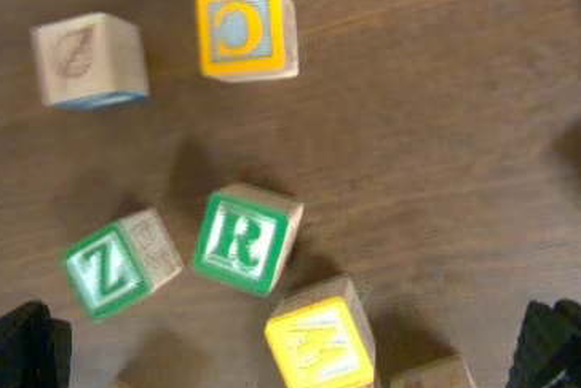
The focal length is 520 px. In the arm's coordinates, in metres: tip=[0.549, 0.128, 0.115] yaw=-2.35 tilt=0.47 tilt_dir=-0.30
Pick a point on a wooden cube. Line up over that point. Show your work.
Wooden cube: at (320, 336)
Going straight down, the gripper lands at: (334, 226)
Error right in the picture ≈ -0.001 m
Error up in the picture ≈ -0.033 m
Picture right, in the arm's axes = (cos(yaw), sin(yaw)) = (cos(-2.35), sin(-2.35)) = (-0.703, -0.711)
Picture up, in the arm's axes = (-sin(yaw), cos(yaw)) = (0.711, -0.703)
Move = error right × picture right + error up × picture up = -0.001 × (-0.703, -0.711) + (-0.033) × (0.711, -0.703) = (-0.023, 0.024) m
Target = tip + move = (0.549, 0.128) + (-0.023, 0.024) = (0.526, 0.152) m
Distance to move = √((-0.023)² + 0.024²) = 0.033 m
Already lined up (within 0.02 m)? 0.033 ≥ 0.02, so no
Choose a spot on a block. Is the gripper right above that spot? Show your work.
Block: at (251, 216)
Going straight down, the gripper lands at: (334, 226)
Error right in the picture ≈ -0.026 m
Error up in the picture ≈ 0.008 m
Picture right, in the arm's axes = (cos(yaw), sin(yaw)) = (cos(-2.35), sin(-2.35)) = (-0.703, -0.711)
Picture up, in the arm's axes = (-sin(yaw), cos(yaw)) = (0.711, -0.703)
Move = error right × picture right + error up × picture up = -0.026 × (-0.703, -0.711) + 0.008 × (0.711, -0.703) = (0.024, 0.013) m
Target = tip + move = (0.549, 0.128) + (0.024, 0.013) = (0.573, 0.141) m
Distance to move = √(0.024² + 0.013²) = 0.027 m
Lined up (within 0.02 m)? 0.027 ≥ 0.02, so no
